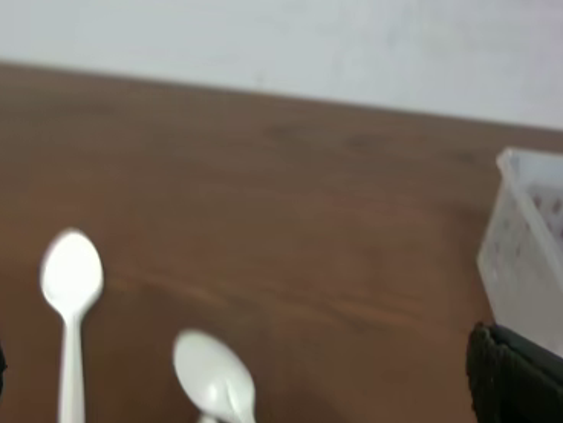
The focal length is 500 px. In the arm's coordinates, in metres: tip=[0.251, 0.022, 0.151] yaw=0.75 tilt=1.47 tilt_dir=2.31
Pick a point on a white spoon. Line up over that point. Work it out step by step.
White spoon: pixel (211, 371)
Going straight down, the gripper lands: below the image
Gap right in the image ≈ 0.002 m
Gap up in the image ≈ 0.113 m
Image right, in the arm's axes = (cos(yaw), sin(yaw)) = (cos(0.75), sin(0.75)) = (0.732, 0.682)
Image up, in the arm's axes = (-sin(yaw), cos(yaw)) = (-0.682, 0.732)
Move = gap right × image right + gap up × image up = 0.002 × (0.732, 0.682) + 0.113 × (-0.682, 0.732) = (-0.076, 0.084) m
New position = tip + move = (0.251, 0.022) + (-0.076, 0.084) = (0.175, 0.106) m
Length of the move = √((-0.076)² + 0.084²) = 0.113 m
Already lined up (within 0.02 m)? 0.113 ≥ 0.02, so no
